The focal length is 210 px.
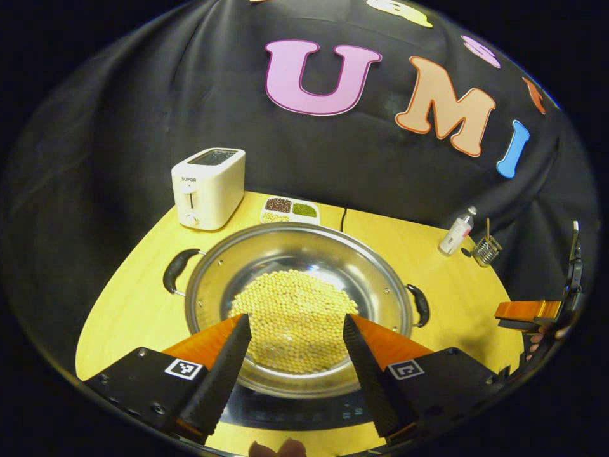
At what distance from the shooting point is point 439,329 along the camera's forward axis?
1.036 ft

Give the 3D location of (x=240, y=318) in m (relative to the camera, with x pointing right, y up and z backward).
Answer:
(-0.049, -0.078, -0.136)

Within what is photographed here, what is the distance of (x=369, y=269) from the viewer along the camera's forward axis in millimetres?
303

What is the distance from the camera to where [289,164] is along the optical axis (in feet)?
1.949

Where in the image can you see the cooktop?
[297,412]

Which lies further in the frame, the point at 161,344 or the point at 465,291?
the point at 465,291

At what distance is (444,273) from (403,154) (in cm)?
41.9

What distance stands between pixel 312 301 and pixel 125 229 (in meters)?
0.804

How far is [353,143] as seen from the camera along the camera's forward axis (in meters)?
0.529

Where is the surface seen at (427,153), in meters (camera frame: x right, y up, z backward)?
(0.381, 0.264, -0.504)

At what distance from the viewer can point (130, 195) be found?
0.522 meters

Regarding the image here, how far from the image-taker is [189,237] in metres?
0.414

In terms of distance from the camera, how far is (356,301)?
30.5 centimetres

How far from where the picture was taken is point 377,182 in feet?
1.984

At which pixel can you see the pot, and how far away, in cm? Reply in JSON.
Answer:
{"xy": [297, 305], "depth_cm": 28.5}

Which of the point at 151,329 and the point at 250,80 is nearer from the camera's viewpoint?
the point at 151,329

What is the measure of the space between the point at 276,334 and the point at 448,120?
724 mm

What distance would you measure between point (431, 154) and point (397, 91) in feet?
0.802

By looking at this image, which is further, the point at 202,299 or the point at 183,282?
the point at 183,282
